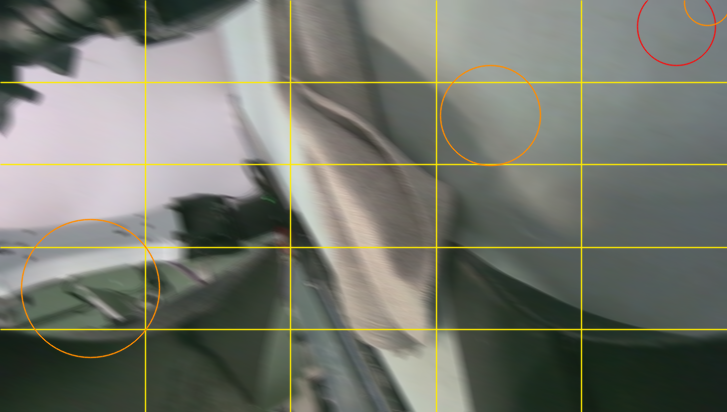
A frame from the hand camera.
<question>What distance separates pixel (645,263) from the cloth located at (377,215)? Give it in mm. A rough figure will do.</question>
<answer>approx. 83 mm</answer>
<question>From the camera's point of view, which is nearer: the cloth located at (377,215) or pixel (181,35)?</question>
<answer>the cloth located at (377,215)</answer>
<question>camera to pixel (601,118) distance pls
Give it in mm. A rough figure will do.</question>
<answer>approx. 87 mm</answer>
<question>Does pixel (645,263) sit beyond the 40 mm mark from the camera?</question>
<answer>yes</answer>
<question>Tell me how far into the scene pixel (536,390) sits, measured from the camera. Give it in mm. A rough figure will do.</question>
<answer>approx. 67 mm</answer>
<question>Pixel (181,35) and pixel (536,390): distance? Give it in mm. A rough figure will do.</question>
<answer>approx. 258 mm</answer>
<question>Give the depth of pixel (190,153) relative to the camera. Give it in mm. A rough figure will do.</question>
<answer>approx. 779 mm</answer>
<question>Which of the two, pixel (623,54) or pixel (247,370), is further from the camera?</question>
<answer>pixel (247,370)</answer>
